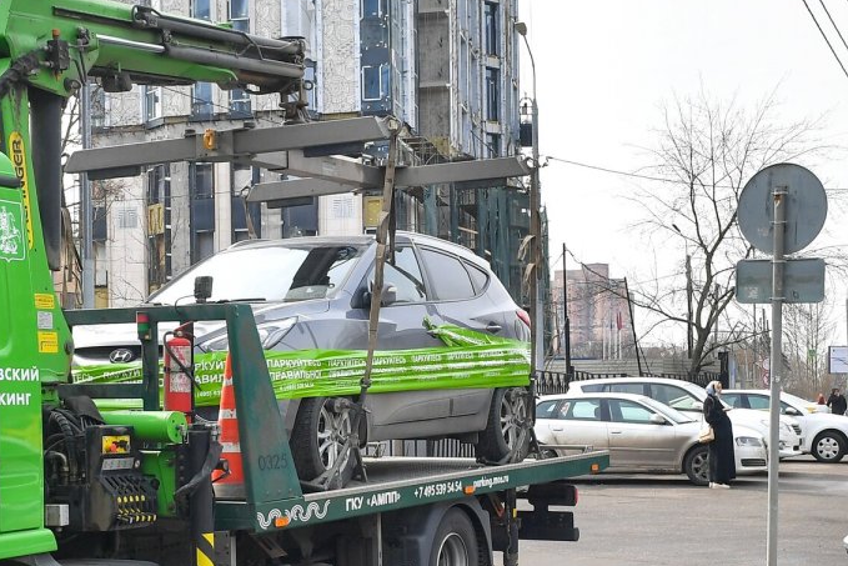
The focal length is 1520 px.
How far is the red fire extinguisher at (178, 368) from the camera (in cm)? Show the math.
Opposite edges: (183, 324), (184, 414)
Real span ≈ 43.6 cm
Span in pixels = √((184 − 183)² + (414 − 324)²) = 90 px
Distance = focal length × real span / span in pixels = 1520 × 43.6 / 90 = 736.4 cm
